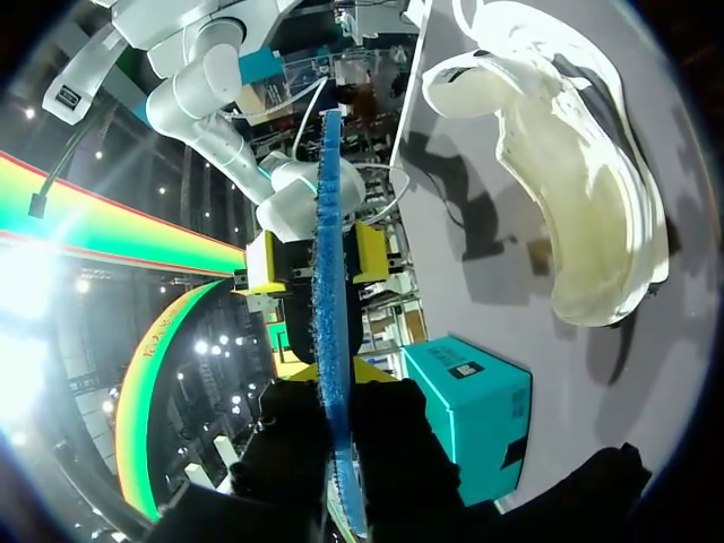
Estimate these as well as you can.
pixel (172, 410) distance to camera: 3.10 m
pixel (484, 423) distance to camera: 0.25 m
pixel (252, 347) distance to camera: 6.33 m
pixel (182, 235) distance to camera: 4.08 m
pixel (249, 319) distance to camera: 6.43 m
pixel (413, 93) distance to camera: 0.45 m
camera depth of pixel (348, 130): 2.46 m
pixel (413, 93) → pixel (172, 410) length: 5.59 m
